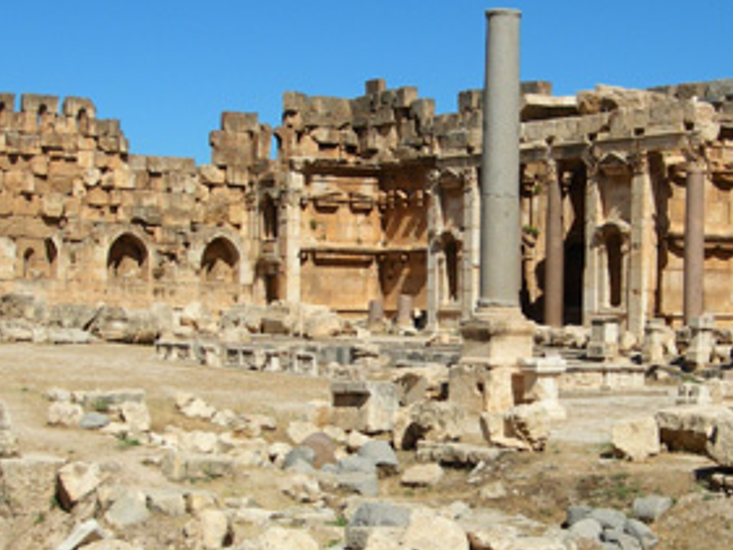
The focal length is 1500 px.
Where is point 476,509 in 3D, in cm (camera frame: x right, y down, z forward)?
(96, 206, 1304)

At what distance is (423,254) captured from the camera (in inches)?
1421

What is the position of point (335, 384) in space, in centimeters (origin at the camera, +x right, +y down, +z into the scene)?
(-36, 125, 1715)

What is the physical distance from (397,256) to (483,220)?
18064 mm

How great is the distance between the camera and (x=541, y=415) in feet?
49.0

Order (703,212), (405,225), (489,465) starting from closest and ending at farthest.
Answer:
(489,465) → (703,212) → (405,225)

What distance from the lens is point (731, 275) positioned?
1176 inches

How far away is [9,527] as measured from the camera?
9.65 meters

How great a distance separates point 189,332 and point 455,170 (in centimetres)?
756

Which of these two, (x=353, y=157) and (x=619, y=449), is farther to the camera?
(x=353, y=157)

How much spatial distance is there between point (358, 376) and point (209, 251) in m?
16.7

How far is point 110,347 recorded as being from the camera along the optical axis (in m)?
27.3

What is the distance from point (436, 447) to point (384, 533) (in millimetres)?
6434

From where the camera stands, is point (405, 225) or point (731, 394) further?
point (405, 225)

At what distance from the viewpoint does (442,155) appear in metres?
34.1

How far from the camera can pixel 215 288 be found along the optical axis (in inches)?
1372

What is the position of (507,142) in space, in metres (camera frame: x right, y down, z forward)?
(1.78, -1.68, 18.94)

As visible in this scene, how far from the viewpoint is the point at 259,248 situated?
3706 centimetres

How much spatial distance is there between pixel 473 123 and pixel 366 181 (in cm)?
447

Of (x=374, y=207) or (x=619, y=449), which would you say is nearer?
(x=619, y=449)

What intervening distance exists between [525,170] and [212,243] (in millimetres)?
8657

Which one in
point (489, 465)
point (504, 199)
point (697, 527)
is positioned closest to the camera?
point (697, 527)

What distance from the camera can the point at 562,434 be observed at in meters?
16.3
